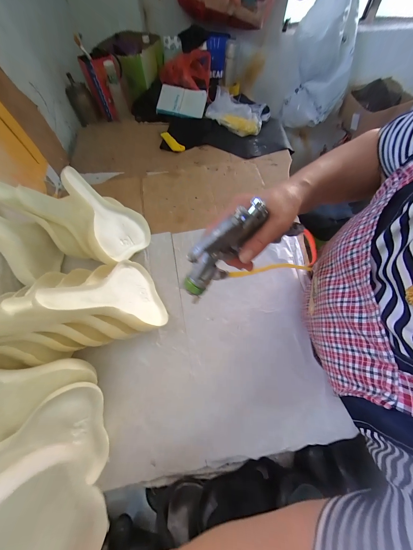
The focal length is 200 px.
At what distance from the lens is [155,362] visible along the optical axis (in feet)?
1.635

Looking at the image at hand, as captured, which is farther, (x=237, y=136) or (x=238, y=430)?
(x=237, y=136)

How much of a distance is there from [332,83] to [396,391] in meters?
1.698

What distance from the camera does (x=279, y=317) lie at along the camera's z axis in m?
0.545

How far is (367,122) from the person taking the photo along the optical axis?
124.7 cm

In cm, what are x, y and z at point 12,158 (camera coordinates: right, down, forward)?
(-50.7, -30.4, 53.4)

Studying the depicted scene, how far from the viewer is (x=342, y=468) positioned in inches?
15.79

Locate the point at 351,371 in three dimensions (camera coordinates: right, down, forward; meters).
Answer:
(0.156, 0.104, 0.220)

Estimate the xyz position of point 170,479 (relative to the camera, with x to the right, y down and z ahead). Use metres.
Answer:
(-0.075, 0.428, 0.428)

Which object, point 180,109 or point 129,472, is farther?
point 180,109

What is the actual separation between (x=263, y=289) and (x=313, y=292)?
0.238m

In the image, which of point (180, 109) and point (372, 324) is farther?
point (180, 109)

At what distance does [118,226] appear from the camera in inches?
21.74

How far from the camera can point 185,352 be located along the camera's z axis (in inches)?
20.08

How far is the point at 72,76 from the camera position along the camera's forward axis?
0.802 meters

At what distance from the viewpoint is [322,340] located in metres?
0.270

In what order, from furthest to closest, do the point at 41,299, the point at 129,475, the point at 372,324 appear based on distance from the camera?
the point at 129,475 > the point at 41,299 > the point at 372,324

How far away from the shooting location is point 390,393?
0.173 metres

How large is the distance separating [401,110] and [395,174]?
1.663 meters

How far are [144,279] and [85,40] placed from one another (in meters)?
1.225

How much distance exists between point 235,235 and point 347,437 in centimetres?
50.9

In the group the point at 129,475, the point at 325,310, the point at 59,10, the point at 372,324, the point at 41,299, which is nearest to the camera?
the point at 372,324

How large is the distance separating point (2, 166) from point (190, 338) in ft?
2.079
